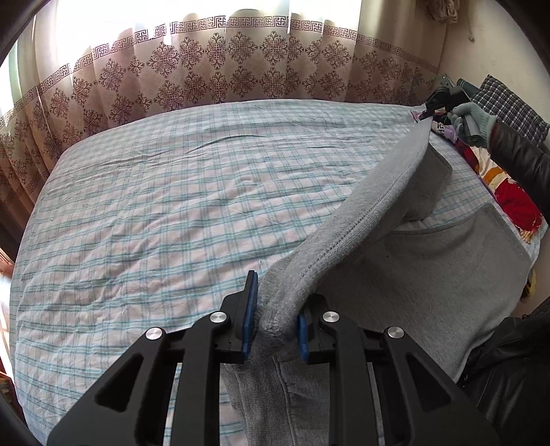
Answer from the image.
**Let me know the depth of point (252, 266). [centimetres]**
Point (252, 266) sits about 26.7 cm away.

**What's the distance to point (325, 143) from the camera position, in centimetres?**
Approximately 46.4 cm.

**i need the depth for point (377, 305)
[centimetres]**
Roughly 21.8 cm.

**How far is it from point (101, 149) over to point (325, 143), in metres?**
Around 0.574 m, point to point.

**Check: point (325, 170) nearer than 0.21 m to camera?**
no

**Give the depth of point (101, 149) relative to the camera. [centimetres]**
It's 38.9 cm away.

